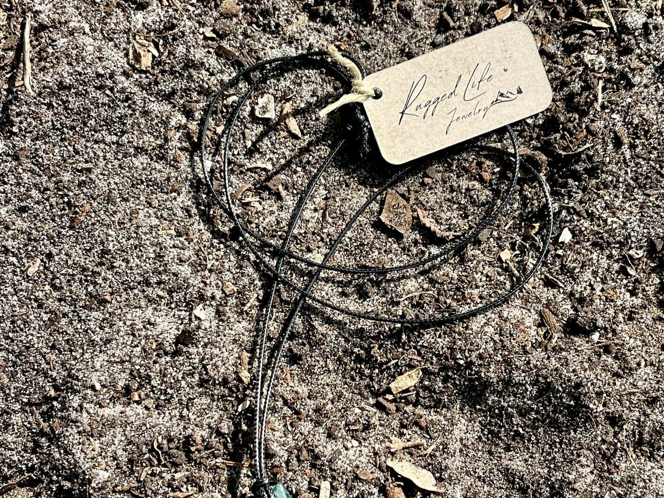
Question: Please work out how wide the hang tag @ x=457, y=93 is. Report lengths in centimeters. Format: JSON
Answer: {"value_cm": 3.2}

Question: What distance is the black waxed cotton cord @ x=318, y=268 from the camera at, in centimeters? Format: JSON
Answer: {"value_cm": 34.2}

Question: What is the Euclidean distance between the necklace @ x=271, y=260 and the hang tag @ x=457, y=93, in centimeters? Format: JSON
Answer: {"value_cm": 8.5}

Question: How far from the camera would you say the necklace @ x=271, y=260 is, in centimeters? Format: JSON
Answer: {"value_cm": 34.3}

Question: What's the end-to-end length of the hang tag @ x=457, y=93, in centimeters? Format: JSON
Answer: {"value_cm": 6.2}

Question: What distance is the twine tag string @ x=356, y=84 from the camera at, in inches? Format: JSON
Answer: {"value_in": 13.2}

